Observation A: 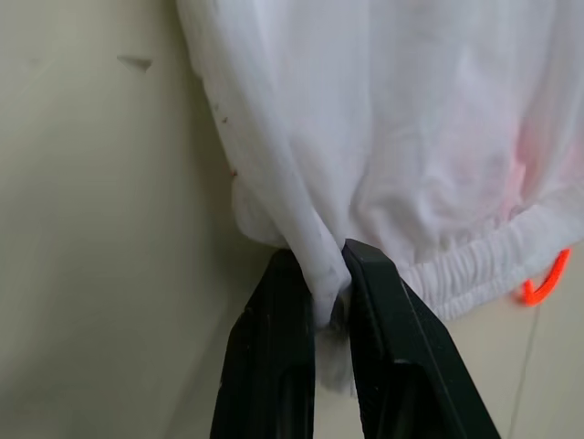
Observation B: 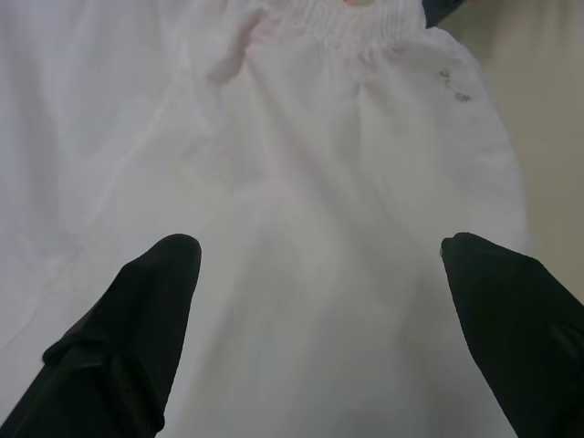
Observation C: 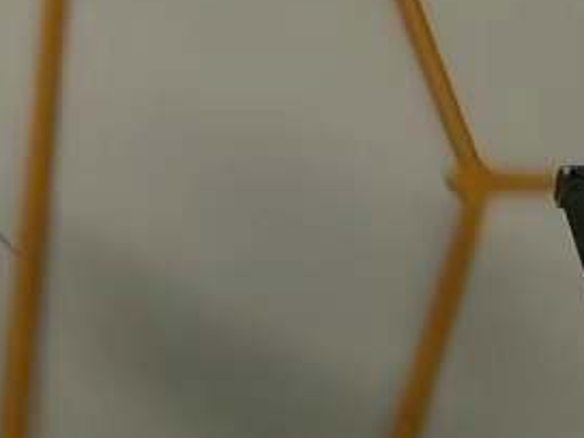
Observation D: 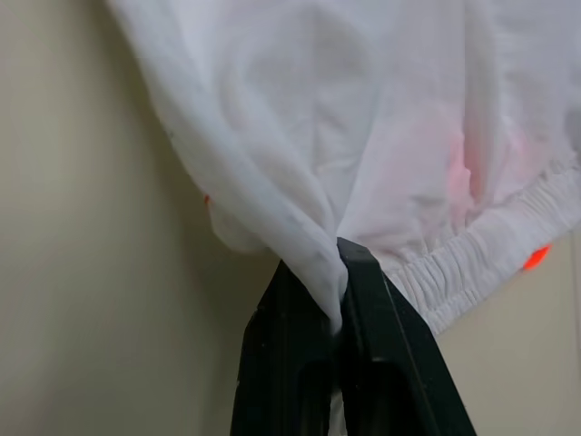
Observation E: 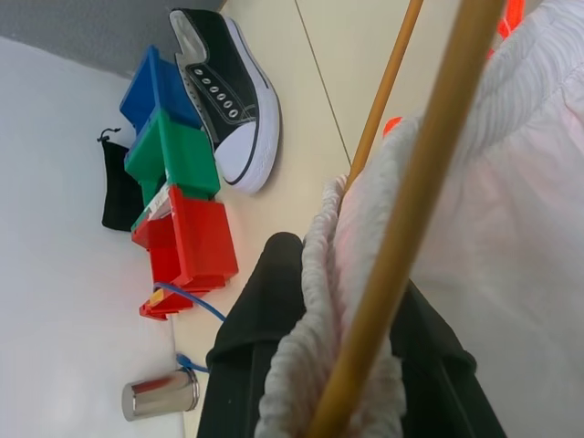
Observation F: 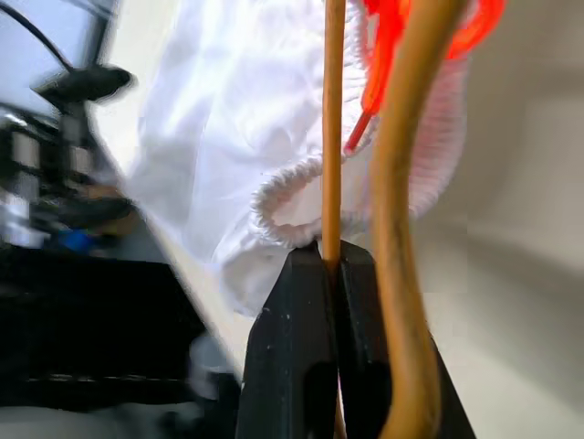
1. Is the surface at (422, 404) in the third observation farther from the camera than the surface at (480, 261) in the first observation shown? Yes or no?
yes
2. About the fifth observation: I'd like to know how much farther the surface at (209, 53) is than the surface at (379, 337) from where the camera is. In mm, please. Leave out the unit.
383
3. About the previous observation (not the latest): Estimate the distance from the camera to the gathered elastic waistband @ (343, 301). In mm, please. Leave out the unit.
80
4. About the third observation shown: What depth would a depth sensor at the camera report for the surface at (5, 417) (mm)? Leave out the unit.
134
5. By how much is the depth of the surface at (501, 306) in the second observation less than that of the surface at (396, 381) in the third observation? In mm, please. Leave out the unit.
77
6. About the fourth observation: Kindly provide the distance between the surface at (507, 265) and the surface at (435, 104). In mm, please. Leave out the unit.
58
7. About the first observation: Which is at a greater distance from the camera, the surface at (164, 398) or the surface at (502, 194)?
surface at (502, 194)
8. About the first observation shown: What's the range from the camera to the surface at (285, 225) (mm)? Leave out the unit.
74
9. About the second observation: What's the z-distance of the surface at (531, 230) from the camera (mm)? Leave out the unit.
142
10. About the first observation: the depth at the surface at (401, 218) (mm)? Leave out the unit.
101
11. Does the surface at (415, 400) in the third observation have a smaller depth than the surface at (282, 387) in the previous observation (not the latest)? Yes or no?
no
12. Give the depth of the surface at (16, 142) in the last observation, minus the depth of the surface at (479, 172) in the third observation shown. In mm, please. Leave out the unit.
75
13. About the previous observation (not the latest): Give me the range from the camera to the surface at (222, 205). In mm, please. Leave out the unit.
484
